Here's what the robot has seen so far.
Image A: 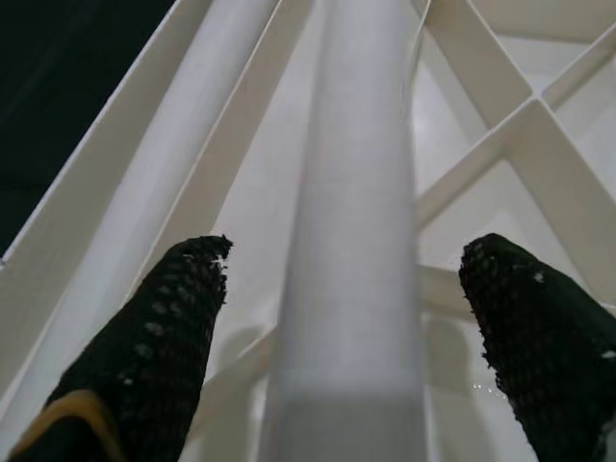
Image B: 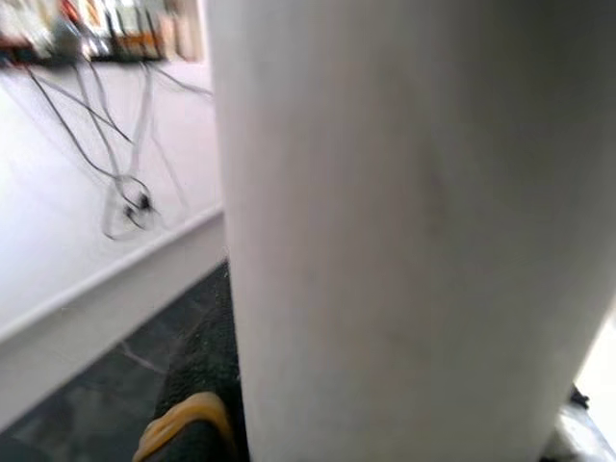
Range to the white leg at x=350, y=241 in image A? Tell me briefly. Maybe 9.3 cm.
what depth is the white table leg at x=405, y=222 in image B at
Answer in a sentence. Its depth is about 4.8 cm.
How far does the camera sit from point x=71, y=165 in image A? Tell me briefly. About 13.8 cm.
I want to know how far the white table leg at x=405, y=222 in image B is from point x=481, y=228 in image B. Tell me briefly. Somewhere around 0.9 cm.
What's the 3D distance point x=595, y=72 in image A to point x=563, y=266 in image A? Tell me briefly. roughly 9.0 cm
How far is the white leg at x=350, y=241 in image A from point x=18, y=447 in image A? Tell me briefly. Best guess: 6.8 cm.
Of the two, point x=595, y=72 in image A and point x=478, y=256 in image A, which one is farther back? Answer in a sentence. It would be point x=595, y=72 in image A.
